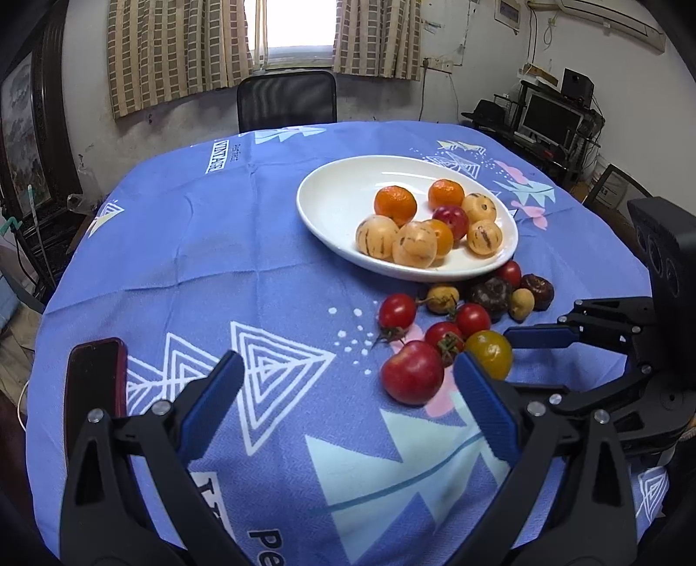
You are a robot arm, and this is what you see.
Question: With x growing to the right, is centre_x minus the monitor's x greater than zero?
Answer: No.

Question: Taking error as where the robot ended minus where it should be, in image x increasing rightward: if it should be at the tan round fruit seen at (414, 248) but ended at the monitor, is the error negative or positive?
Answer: Positive.

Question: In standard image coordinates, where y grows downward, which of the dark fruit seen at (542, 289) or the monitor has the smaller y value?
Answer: The monitor.

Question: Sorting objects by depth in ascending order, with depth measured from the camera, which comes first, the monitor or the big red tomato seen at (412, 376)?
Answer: The big red tomato.

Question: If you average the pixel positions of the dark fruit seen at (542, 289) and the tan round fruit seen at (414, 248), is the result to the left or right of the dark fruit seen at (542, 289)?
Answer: Left.

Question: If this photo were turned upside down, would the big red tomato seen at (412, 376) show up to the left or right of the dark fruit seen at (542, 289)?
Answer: Right.

